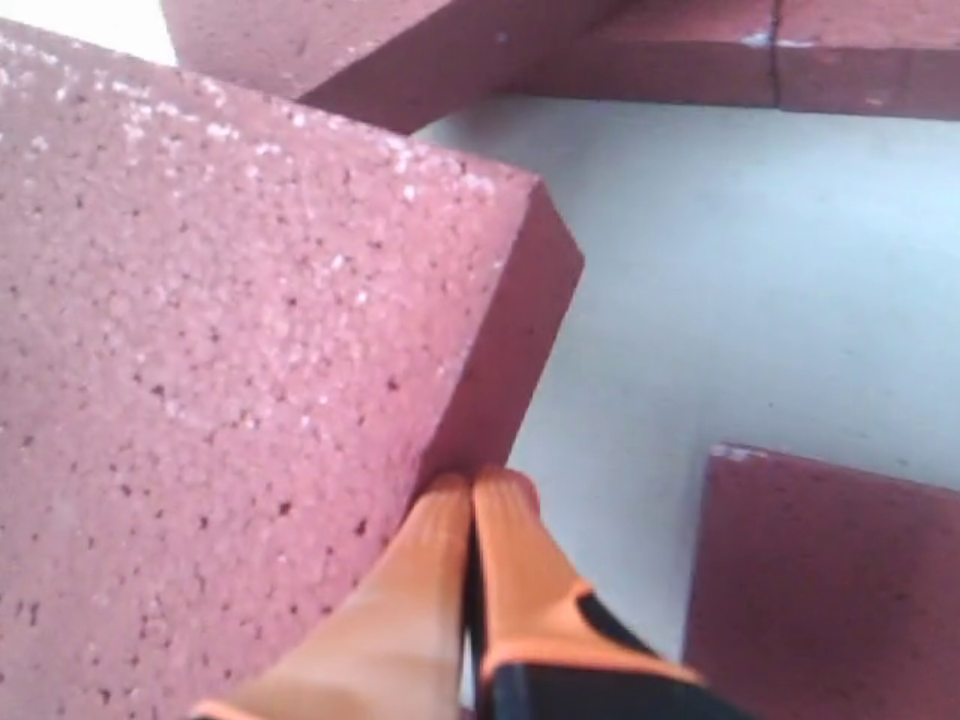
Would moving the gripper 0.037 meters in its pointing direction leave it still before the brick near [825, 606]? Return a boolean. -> true
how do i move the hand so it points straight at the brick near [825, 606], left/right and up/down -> right by 0.094 meters; down by 0.068 meters
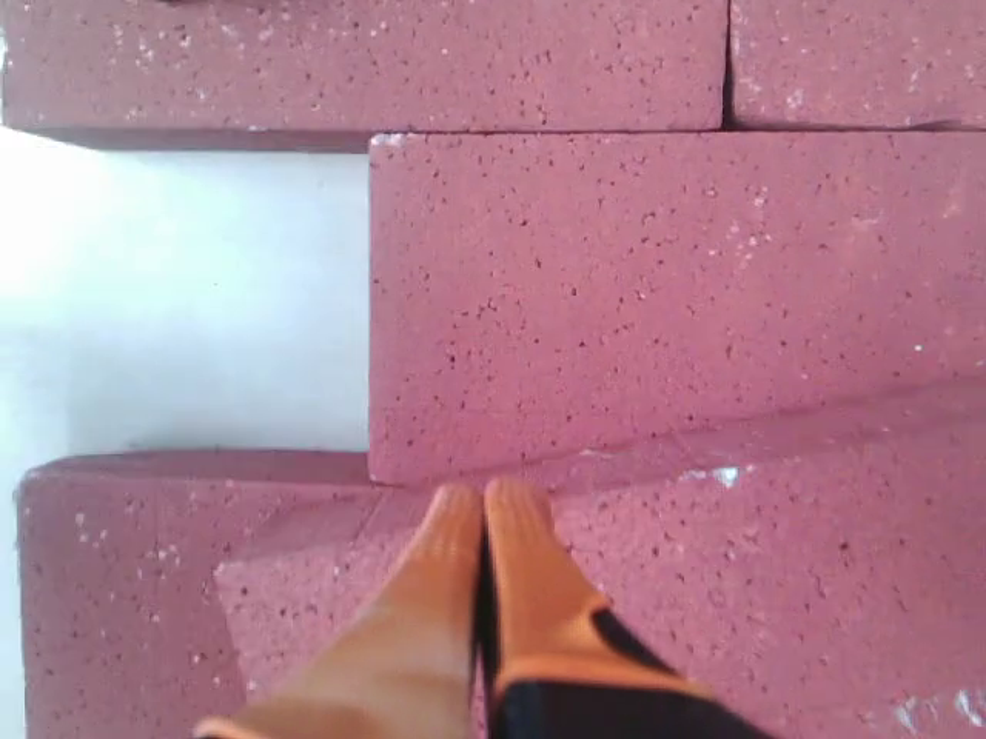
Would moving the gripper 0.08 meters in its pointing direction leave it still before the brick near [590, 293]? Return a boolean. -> true
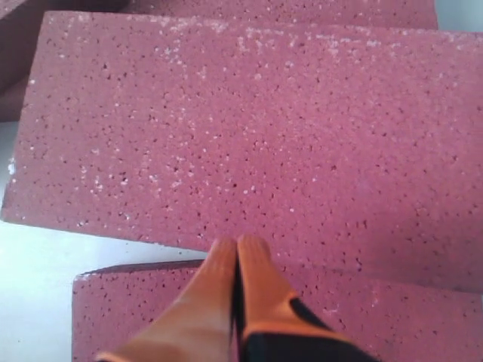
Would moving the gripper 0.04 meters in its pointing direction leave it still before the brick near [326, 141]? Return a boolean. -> true
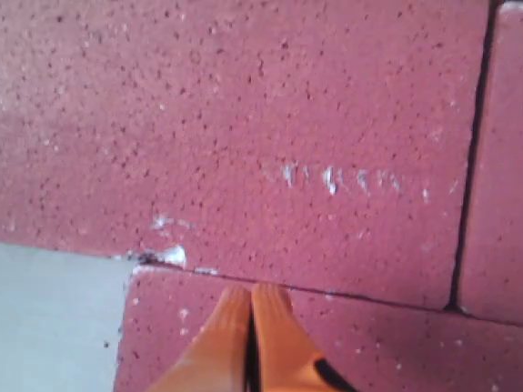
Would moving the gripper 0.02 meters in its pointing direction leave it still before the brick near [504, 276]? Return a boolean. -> true
